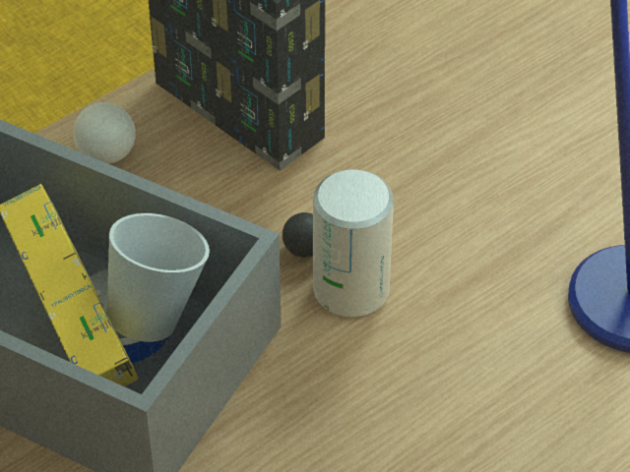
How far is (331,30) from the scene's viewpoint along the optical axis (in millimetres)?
1775

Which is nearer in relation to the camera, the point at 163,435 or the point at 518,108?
the point at 163,435

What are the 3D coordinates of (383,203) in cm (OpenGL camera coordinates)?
(5.6, 2.7, -145.7)

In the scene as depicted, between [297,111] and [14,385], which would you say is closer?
[14,385]

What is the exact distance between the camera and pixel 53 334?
1.518 m

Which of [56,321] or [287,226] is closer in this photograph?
[56,321]

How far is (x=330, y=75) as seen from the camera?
1.733 m

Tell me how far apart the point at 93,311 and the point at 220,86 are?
30.7cm

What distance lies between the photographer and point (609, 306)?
151.9 cm

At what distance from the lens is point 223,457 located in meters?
1.438

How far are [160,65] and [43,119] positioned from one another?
0.949m

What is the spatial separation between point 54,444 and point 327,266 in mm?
267

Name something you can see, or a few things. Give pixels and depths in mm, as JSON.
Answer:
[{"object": "box", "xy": [65, 287], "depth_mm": 1436}, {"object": "cup", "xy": [147, 289], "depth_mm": 1409}]

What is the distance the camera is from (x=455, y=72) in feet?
5.695

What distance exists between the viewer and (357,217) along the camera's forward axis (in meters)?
1.446

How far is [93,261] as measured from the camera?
1.572 metres

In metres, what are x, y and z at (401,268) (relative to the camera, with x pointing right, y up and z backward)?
(0.076, -0.029, -1.570)

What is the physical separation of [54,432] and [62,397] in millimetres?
57
